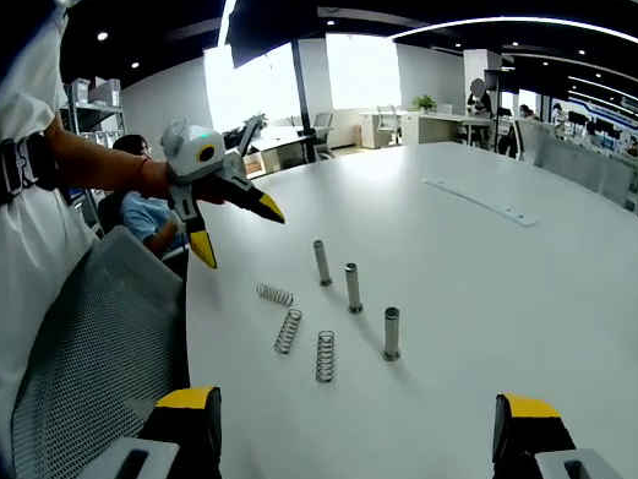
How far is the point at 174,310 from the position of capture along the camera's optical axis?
32.9cm

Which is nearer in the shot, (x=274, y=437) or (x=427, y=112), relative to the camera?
(x=274, y=437)

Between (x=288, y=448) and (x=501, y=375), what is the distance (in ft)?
0.63

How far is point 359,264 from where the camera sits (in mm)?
346

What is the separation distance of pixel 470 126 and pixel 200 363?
4.49 metres

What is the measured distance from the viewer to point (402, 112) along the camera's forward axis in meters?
4.28

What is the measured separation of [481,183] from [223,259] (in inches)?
24.89

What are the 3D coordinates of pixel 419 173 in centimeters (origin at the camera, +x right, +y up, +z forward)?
(27.6, 19.2, 67.8)

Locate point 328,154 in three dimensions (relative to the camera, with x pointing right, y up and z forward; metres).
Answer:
(0.090, 0.923, 2.733)

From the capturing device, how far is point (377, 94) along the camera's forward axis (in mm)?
4417

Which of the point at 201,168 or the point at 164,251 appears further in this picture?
the point at 164,251

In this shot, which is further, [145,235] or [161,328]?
[145,235]

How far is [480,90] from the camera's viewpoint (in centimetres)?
315.2

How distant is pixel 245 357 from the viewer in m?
0.24

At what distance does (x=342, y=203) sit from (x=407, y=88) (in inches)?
206.90

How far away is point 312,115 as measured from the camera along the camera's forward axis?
169.79 inches

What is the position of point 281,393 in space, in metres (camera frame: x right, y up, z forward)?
(-0.037, -0.132, 0.197)

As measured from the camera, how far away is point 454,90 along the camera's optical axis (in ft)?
15.29

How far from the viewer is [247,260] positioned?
40.2cm

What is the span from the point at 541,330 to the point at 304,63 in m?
4.89

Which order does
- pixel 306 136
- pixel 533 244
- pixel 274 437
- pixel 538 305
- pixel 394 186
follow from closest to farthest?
pixel 274 437
pixel 538 305
pixel 533 244
pixel 394 186
pixel 306 136

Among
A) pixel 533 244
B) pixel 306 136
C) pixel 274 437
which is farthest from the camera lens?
pixel 306 136

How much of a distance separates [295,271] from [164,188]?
220mm
